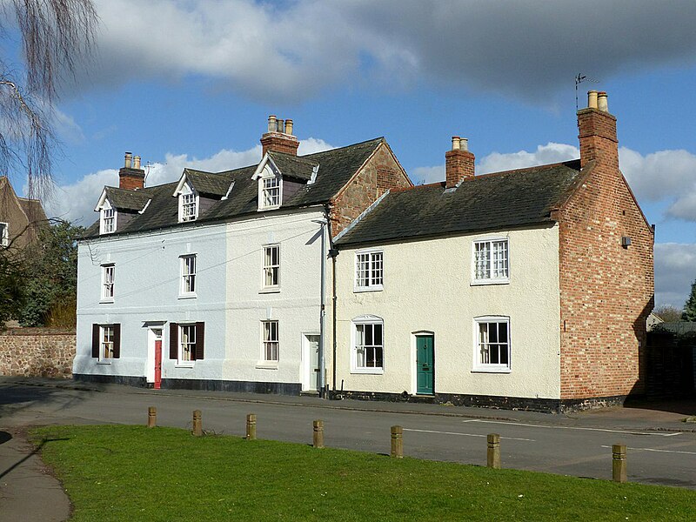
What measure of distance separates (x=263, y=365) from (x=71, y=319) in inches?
782

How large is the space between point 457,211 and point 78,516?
2011 centimetres

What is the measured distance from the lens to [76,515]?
10.5m

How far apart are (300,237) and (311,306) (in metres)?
2.75

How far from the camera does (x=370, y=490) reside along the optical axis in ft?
37.7

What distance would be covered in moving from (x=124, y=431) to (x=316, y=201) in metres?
14.7

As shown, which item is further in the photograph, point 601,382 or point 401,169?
point 401,169

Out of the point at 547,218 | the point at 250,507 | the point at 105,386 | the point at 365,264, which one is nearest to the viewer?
the point at 250,507

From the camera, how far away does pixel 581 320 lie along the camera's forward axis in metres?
25.8

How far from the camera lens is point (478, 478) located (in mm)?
12070

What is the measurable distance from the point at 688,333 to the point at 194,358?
20.3 metres

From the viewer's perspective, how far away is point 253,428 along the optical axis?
56.2 ft

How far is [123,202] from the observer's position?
41375 millimetres

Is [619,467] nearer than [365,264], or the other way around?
[619,467]

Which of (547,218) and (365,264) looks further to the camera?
(365,264)

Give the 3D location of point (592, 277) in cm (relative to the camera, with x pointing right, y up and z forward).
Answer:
(777, -51, 2652)

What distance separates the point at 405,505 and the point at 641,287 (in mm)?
21024

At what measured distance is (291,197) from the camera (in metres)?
33.4

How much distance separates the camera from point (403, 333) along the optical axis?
28.9 meters

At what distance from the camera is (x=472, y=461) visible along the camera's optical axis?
14.5 m

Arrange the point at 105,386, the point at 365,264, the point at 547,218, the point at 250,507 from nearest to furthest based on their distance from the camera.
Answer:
the point at 250,507 → the point at 547,218 → the point at 365,264 → the point at 105,386

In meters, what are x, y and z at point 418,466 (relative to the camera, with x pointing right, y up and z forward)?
(1.11, -3.26, 13.25)

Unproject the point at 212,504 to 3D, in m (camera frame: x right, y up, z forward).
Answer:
(-1.75, -3.15, 10.84)
